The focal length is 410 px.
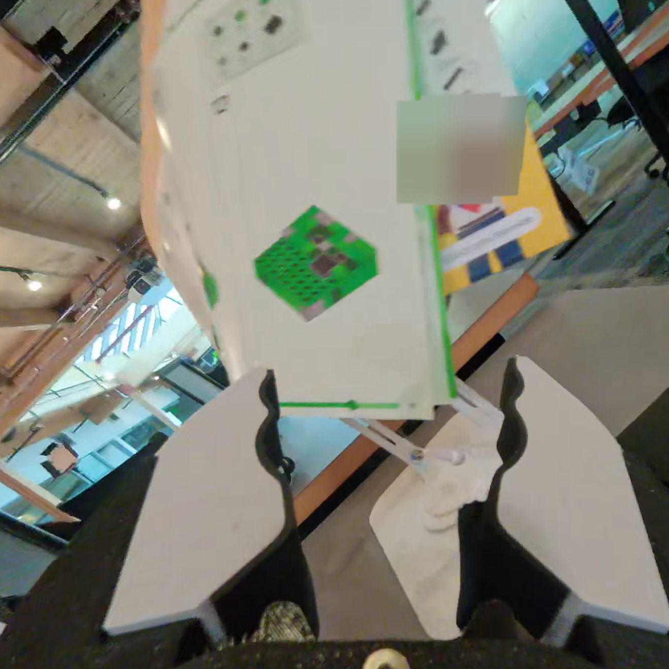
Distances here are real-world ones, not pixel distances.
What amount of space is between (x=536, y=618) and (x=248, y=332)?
176mm

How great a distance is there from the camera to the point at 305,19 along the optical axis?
0.563ft

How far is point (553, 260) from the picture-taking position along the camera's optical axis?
271.8 centimetres

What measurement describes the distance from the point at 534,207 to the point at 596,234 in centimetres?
290.3

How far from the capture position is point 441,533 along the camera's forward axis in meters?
0.298

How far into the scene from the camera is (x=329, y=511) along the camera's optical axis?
1.807 feet

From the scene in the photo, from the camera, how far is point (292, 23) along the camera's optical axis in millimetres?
175

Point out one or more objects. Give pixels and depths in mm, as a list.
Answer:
- white booklet (319, 169): 175 mm
- stand (430, 529): 314 mm

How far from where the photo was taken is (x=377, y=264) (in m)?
0.163

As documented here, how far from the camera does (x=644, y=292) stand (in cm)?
34.3

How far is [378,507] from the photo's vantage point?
1.369 feet

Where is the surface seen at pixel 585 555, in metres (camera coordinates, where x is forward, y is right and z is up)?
(0.058, 0.042, -0.037)

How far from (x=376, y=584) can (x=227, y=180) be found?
314 millimetres

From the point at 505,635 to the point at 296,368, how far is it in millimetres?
152

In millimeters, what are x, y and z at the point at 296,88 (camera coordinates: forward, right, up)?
(178, -12, 92)
